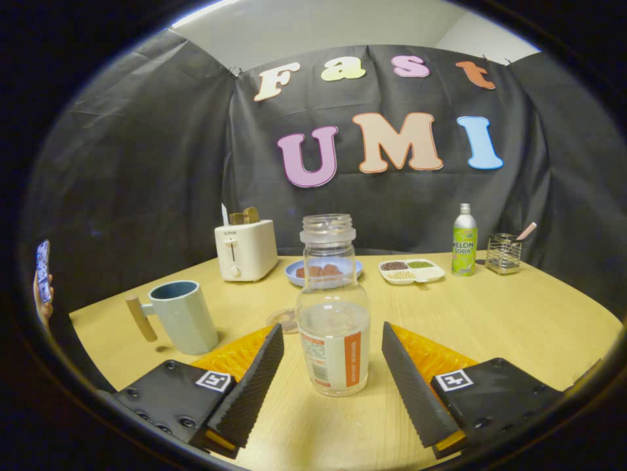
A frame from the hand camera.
depth gap the spot at pixel (x=403, y=137) vs the spot at pixel (x=402, y=355) - 26.0in
distance camera to the spot at pixel (x=309, y=176) - 37.2in
camera-to-spot at pixel (x=192, y=151) distance - 36.0in
